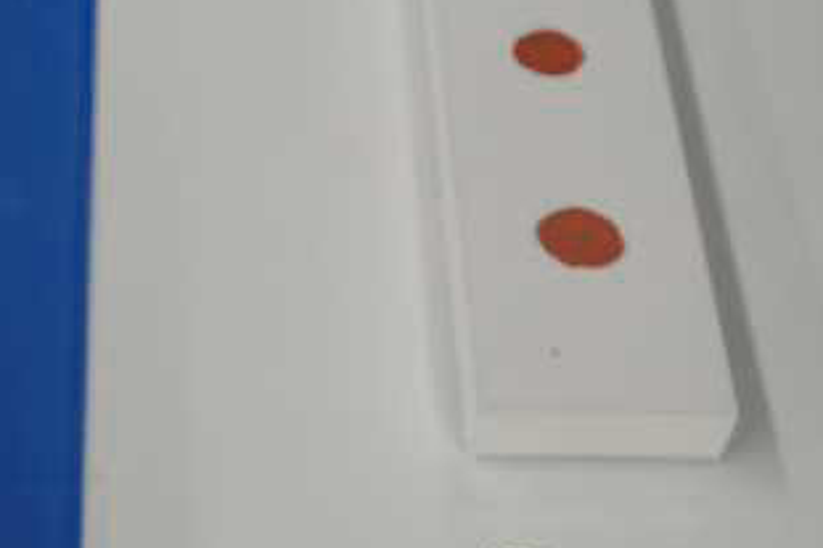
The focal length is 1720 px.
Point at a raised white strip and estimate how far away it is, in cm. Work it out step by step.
Location: (588, 366)
Endpoints: (427, 178), (687, 142)
Apparent size = √((687 - 427)² + (178 - 142)²) = 262 px
True size ≈ 6.0 cm
Distance = focal length × true size / apparent size = 1720 × 6.0 / 262 = 39.4 cm
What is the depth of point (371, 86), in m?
0.43
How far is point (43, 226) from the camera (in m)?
0.40
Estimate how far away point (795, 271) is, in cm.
39.7
